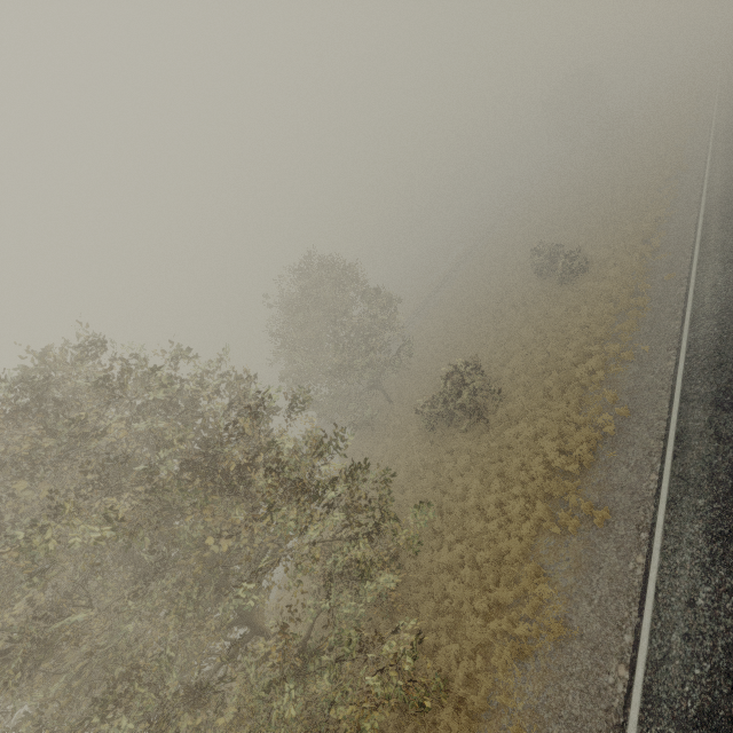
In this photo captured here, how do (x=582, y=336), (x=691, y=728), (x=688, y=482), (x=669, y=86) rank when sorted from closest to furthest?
(x=691, y=728), (x=688, y=482), (x=582, y=336), (x=669, y=86)

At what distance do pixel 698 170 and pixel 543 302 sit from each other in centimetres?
1622

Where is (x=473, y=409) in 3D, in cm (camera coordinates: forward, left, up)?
(2008, -587, -235)

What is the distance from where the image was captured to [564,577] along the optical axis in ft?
37.9

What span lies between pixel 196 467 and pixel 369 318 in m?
19.3

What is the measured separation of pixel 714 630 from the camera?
834cm

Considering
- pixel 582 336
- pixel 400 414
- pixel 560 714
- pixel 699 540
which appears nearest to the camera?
pixel 560 714

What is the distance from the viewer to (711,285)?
671 inches

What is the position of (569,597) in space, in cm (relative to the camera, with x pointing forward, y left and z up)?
(1102, -611, -694)

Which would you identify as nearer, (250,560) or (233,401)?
(250,560)

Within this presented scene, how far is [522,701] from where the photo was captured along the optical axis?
982cm

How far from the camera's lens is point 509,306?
3119 centimetres

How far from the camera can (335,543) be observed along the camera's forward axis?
16297 millimetres

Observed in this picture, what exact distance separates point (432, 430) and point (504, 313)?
1324 cm

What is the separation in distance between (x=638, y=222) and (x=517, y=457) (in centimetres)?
2144

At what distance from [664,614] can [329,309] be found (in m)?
22.2

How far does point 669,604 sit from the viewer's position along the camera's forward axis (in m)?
9.24

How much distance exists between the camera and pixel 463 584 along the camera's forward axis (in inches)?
533

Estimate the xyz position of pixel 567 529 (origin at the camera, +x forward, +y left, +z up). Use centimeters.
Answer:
(1272, -698, -566)

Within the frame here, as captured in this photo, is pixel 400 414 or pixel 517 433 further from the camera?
pixel 400 414

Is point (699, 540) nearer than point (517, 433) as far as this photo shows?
Yes
